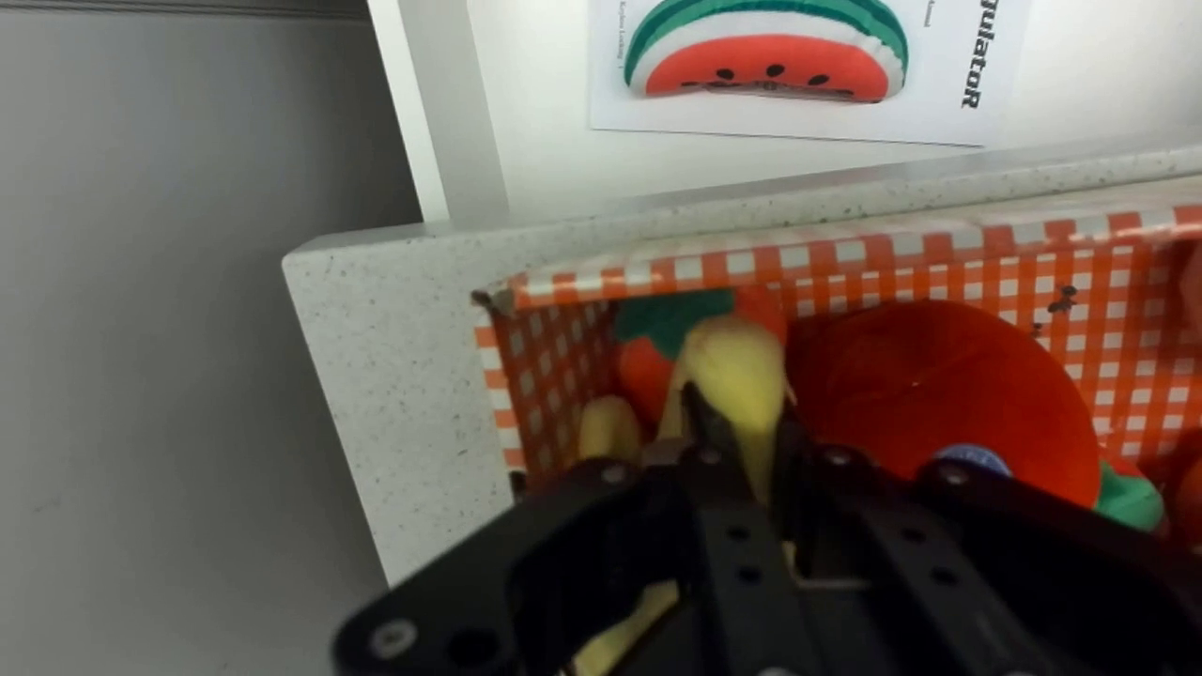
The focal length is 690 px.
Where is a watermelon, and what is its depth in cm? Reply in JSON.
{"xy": [799, 45], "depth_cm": 30.7}
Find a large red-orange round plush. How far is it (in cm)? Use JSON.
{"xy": [920, 378], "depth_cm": 18.1}
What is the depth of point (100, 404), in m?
0.267
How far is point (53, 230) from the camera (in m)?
0.257
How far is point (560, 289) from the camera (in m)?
0.147
